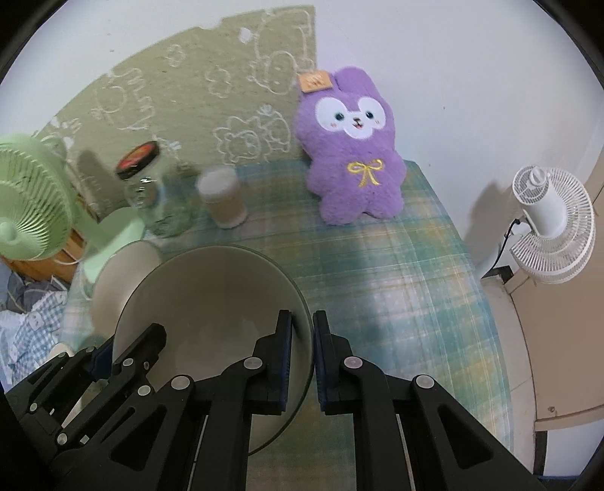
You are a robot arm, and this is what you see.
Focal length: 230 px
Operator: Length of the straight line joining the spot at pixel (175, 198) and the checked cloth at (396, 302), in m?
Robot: Best guess: 0.313 m.
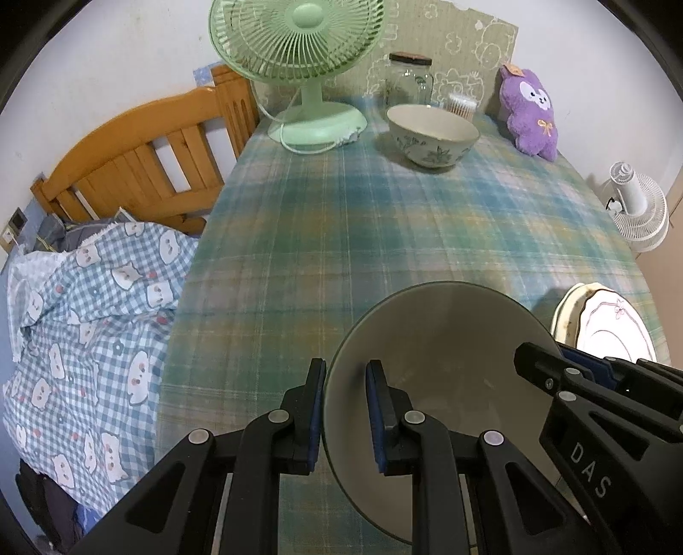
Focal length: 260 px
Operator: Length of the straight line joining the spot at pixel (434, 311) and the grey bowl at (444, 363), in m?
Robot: Best guess: 0.035 m.
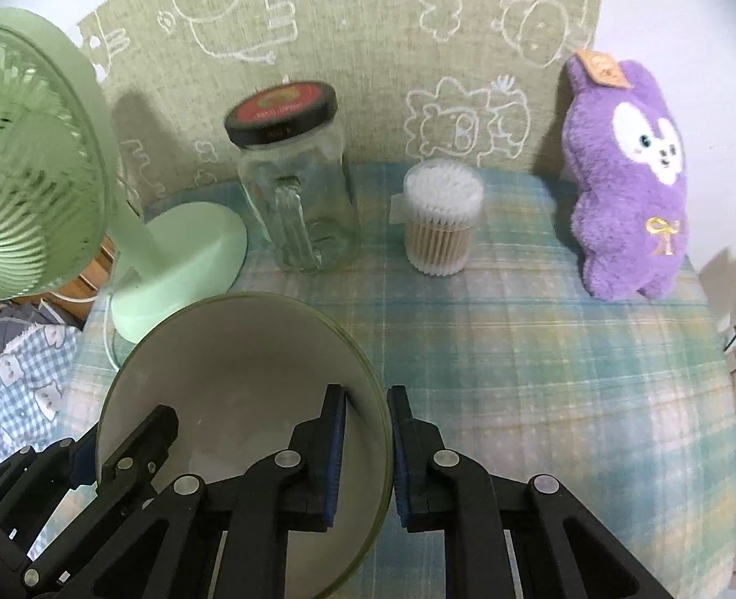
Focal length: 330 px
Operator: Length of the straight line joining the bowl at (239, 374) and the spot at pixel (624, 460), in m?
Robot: Best guess: 0.263 m.
